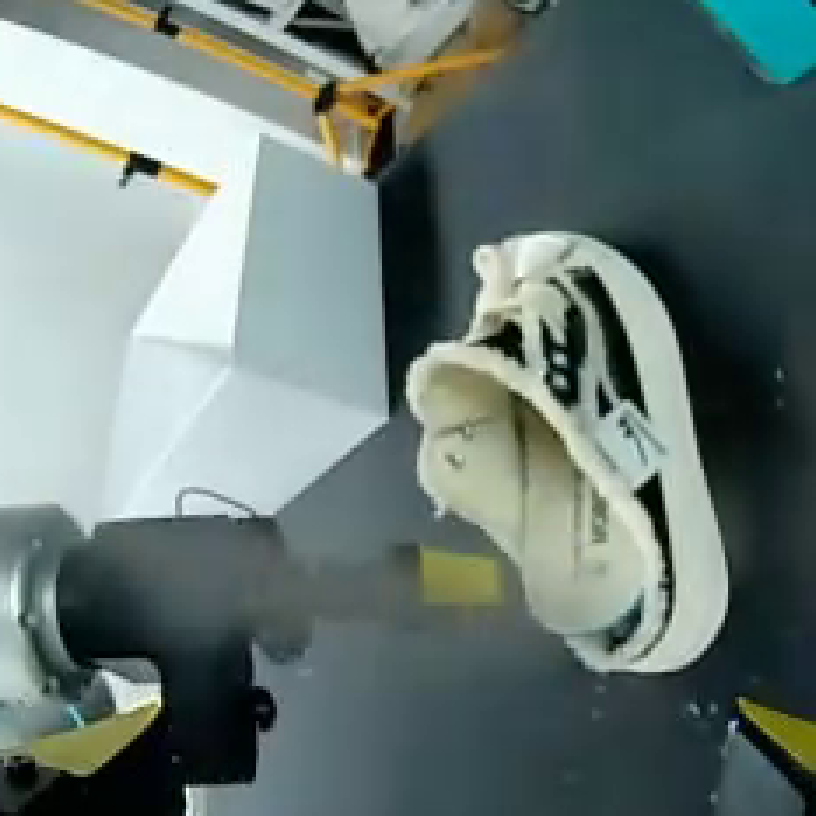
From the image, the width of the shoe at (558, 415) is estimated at 14 cm.
